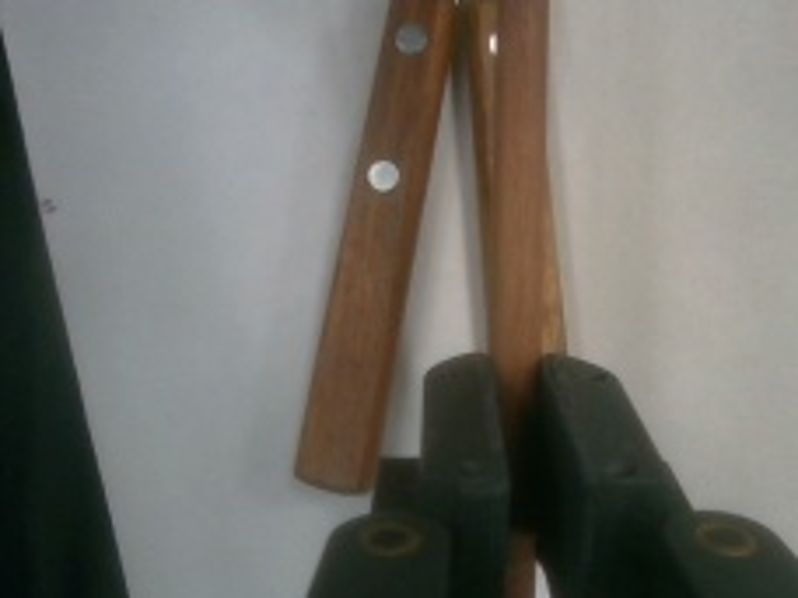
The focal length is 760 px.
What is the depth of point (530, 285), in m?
0.09
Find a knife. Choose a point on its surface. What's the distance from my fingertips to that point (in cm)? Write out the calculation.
Where the fingertips would meet: at (507, 408), depth: about 11.2 cm
Knife: at (351, 358), depth: about 14.7 cm
Forward = object depth - fingertip depth = 14.7 - 11.2 = 3.5 cm
Right of the fingertips: about -2.7 cm
Down from the fingertips: about -0.8 cm
Distance = sqrt(forward^2 + right^2 + down^2) = sqrt(3.5^2 + (-2.7)^2 + (-0.8)^2) = 4.5 cm
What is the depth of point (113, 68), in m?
0.15
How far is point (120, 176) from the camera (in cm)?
15.3
